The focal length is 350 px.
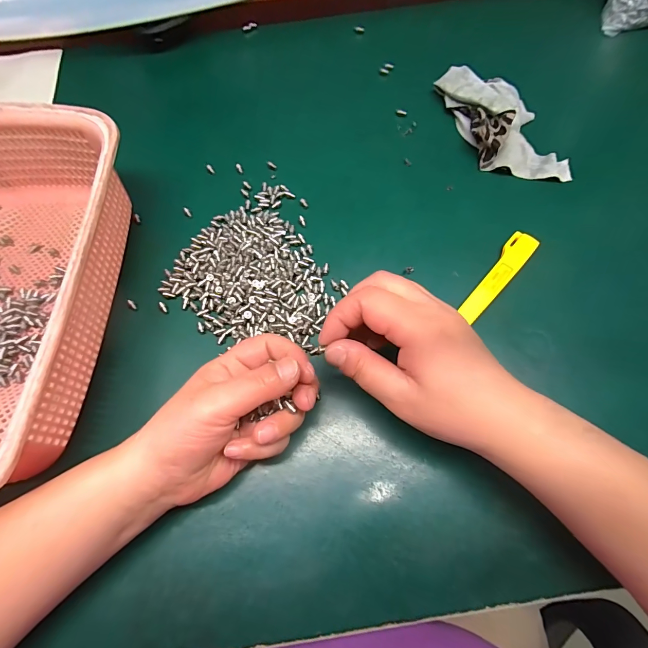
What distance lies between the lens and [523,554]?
0.22 meters

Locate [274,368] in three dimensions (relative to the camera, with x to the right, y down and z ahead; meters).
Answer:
(-0.028, 0.025, 0.199)

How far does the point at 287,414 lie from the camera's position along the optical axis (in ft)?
0.69

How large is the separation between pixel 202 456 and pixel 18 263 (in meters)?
0.27

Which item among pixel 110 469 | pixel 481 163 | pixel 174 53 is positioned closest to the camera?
pixel 110 469

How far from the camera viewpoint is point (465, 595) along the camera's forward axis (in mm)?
211

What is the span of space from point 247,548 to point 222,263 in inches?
8.34

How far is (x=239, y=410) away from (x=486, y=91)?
0.37 meters

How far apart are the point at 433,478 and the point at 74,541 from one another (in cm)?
21.0

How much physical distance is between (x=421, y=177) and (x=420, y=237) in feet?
0.23

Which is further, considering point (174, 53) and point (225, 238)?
point (174, 53)

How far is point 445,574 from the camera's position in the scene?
215 mm

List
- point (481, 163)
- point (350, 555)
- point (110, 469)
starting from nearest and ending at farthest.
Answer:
point (110, 469) → point (350, 555) → point (481, 163)

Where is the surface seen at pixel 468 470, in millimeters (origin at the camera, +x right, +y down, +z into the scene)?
(99, 100, 239)

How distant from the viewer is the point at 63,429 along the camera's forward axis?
230 millimetres

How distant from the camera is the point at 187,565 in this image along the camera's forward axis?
219 millimetres

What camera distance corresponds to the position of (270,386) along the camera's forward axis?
0.19 m

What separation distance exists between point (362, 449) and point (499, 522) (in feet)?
0.32

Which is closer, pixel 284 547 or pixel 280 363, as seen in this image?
pixel 280 363

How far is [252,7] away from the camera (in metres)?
0.42

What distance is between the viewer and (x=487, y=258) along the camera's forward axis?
0.972ft

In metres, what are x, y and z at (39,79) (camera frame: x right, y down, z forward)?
(-0.328, -0.281, 0.405)

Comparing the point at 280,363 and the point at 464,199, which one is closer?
the point at 280,363
